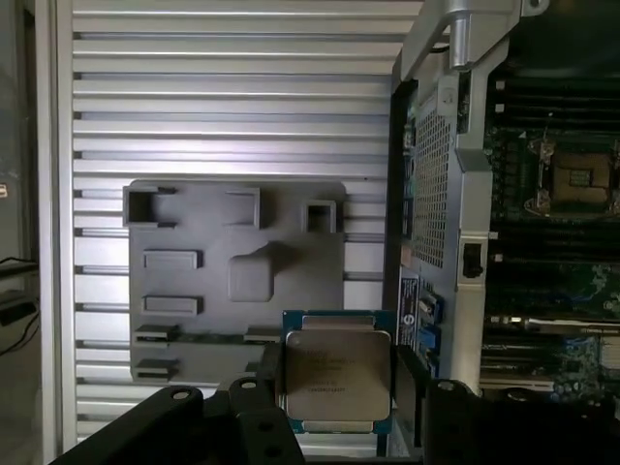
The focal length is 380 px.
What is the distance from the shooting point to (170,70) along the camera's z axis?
1.233 ft

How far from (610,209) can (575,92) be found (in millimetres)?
115

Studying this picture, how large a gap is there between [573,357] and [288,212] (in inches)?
12.32

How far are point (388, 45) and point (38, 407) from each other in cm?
152.6

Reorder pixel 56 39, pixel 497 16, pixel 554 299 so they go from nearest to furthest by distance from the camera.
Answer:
pixel 497 16 → pixel 554 299 → pixel 56 39

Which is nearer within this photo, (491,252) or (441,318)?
(441,318)

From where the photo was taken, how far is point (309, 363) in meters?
0.140

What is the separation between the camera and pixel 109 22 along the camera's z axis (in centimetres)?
37.6

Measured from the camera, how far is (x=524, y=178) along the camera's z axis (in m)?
0.359

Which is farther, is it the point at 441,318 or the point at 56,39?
the point at 56,39

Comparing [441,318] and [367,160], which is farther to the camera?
[367,160]

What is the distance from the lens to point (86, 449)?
7.4 cm

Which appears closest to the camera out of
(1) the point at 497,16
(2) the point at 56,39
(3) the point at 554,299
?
(1) the point at 497,16

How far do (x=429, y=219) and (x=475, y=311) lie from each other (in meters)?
0.081

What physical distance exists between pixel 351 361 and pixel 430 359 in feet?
0.431

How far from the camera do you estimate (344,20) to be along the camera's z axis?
1.204 feet

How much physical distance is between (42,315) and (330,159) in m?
0.337

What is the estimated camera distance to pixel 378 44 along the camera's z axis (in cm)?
36.7

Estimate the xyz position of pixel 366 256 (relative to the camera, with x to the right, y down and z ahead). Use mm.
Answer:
(57, 19, 381)

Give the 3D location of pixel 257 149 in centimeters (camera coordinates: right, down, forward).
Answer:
(-5.2, -8.6, 37.7)

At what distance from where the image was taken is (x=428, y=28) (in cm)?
24.0

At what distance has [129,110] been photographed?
1.245 ft

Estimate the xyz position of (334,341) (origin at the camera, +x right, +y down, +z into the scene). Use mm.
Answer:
(9, 38, 140)
